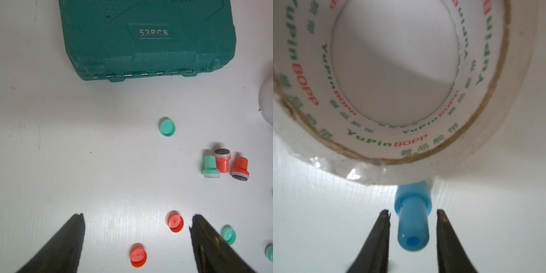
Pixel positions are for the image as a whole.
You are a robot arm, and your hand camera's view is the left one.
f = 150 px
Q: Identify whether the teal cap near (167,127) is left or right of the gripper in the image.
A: right
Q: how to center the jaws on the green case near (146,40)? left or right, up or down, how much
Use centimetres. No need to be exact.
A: 1 to the right and 10 up
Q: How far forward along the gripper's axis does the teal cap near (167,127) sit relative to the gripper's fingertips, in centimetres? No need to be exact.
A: 17
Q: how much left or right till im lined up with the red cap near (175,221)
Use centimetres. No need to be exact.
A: 6 to the right
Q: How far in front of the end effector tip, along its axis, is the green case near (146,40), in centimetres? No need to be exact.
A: 17
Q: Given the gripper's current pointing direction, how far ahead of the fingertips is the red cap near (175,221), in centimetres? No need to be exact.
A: 10
